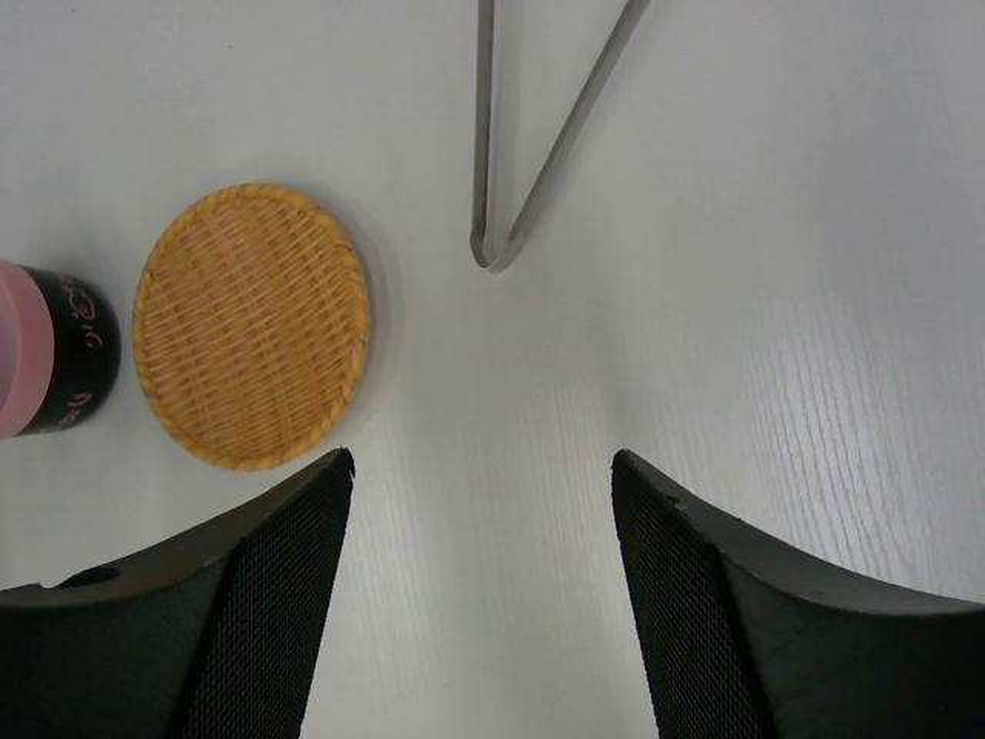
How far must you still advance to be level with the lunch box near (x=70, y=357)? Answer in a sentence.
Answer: The approach depth from the fingertips to the lunch box near (x=70, y=357) is about 18.3 centimeters.
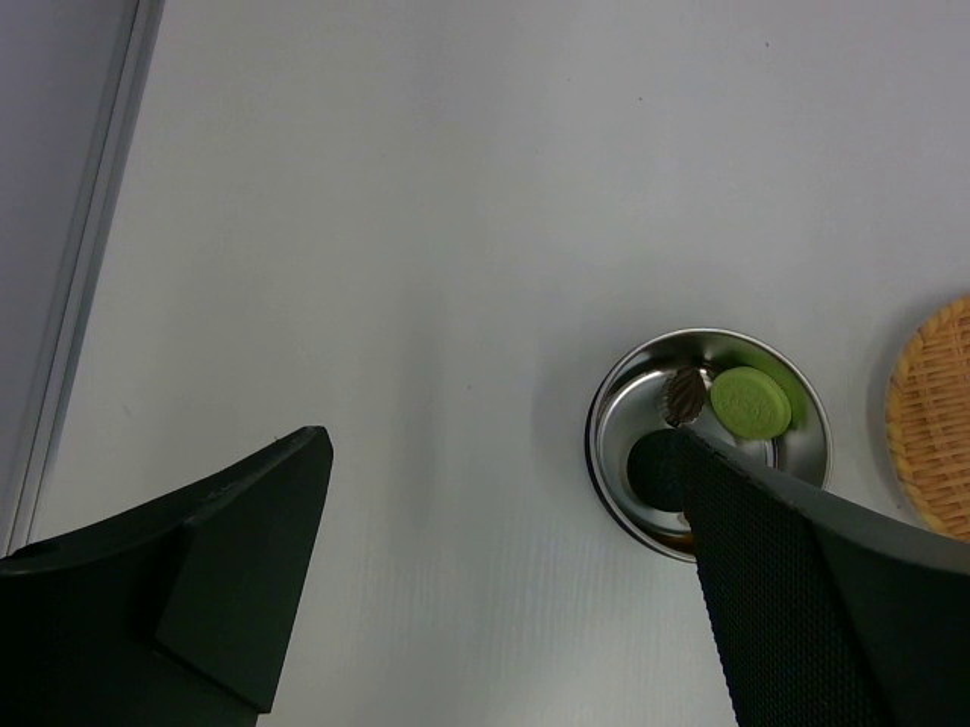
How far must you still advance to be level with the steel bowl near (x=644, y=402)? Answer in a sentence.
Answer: The approach depth from the fingertips to the steel bowl near (x=644, y=402) is about 12.9 centimeters.
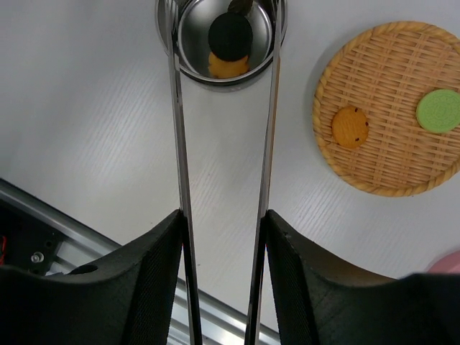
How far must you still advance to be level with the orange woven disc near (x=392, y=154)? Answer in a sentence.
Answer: The approach depth from the fingertips to the orange woven disc near (x=392, y=154) is about 13.1 centimeters.
